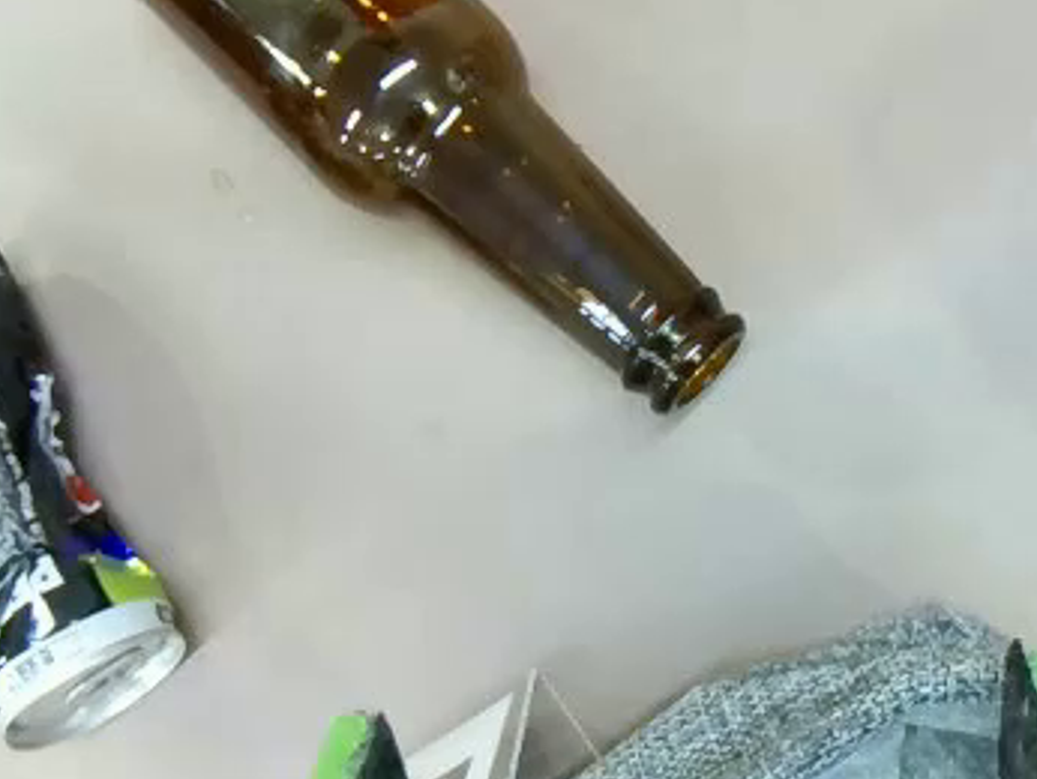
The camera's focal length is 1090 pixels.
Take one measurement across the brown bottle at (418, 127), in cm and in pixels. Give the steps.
Actual size ≈ 4.8 cm
Opposite edges: (354, 192), (509, 37)
Apparent size = √((509 − 354)² + (192 − 37)²) = 219 px
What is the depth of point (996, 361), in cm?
23.8
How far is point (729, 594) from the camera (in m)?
0.242
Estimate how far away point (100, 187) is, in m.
0.279
